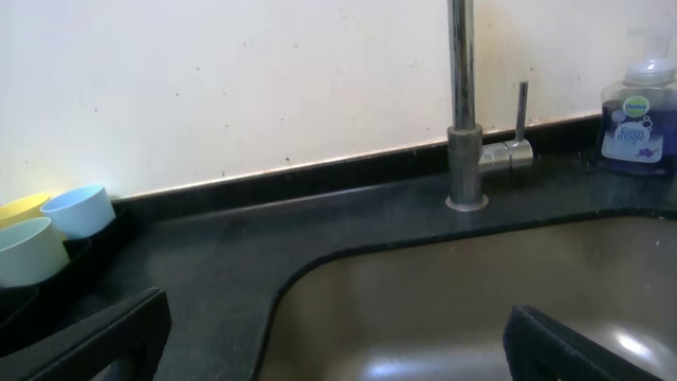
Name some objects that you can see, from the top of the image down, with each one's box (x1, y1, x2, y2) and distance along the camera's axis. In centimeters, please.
- metal faucet: [446, 0, 533, 212]; 38.1 cm
- soap dispenser bottle: [596, 28, 677, 175]; 38.7 cm
- light blue cup: [40, 185, 115, 239]; 46.5 cm
- black tray: [0, 207, 135, 357]; 33.7 cm
- stainless steel sink: [259, 217, 677, 381]; 41.0 cm
- light green cup: [0, 217, 70, 287]; 37.9 cm

